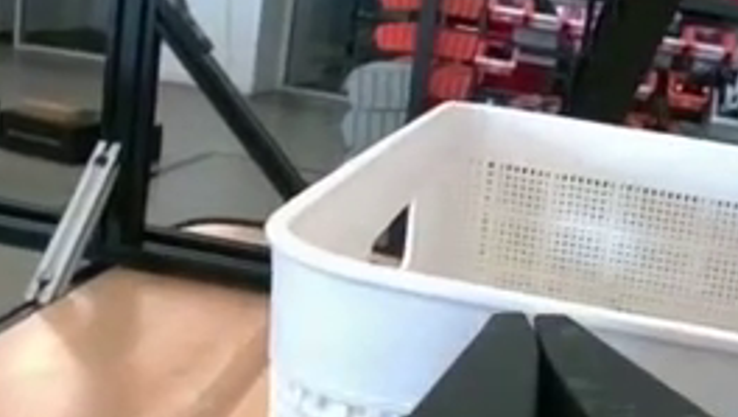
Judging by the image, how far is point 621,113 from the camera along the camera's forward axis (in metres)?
0.694

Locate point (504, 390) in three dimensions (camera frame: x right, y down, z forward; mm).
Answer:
(12, 16, 81)

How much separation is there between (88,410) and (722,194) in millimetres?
386

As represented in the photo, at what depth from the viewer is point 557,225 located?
0.422 metres

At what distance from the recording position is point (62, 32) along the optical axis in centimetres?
515.7

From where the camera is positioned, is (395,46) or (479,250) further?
(395,46)

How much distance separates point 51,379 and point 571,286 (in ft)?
1.137

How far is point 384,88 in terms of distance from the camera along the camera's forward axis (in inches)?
107.66

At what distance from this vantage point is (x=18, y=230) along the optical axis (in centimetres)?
83.9

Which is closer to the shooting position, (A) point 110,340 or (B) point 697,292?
(B) point 697,292

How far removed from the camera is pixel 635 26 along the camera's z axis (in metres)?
0.611

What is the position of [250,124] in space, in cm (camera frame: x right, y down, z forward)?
(-9.7, -7.0, 76.5)

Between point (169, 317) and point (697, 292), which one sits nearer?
point (697, 292)

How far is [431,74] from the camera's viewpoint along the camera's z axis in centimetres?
258.3

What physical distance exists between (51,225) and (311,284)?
0.745m

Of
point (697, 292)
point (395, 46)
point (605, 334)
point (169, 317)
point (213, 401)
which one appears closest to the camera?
point (605, 334)

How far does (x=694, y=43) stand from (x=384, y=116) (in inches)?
37.12

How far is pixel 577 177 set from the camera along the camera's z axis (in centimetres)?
41.7

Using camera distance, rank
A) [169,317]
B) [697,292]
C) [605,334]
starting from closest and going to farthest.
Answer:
1. [605,334]
2. [697,292]
3. [169,317]

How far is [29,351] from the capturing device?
0.627 m

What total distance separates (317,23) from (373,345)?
4984mm

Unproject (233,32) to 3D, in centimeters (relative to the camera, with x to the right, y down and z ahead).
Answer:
(-73.9, -97.5, 507.0)

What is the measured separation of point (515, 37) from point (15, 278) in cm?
178.0
